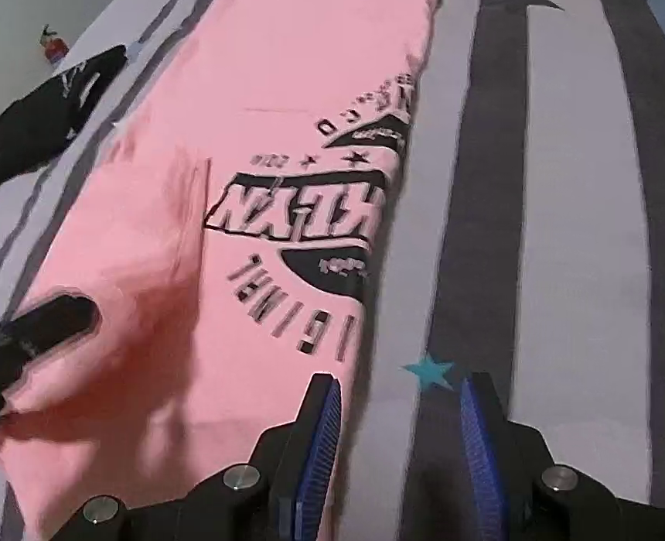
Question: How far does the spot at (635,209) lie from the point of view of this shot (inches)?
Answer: Somewhere near 7.7 inches.

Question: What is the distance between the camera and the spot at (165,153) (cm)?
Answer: The depth is 36.1 centimeters.

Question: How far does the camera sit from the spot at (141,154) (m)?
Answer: Close to 0.383 meters.

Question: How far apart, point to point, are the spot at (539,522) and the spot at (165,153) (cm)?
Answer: They're about 36.6 centimeters apart.

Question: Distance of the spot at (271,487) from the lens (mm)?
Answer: Maybe 79 millimeters.

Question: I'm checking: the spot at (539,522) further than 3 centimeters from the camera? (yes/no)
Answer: yes

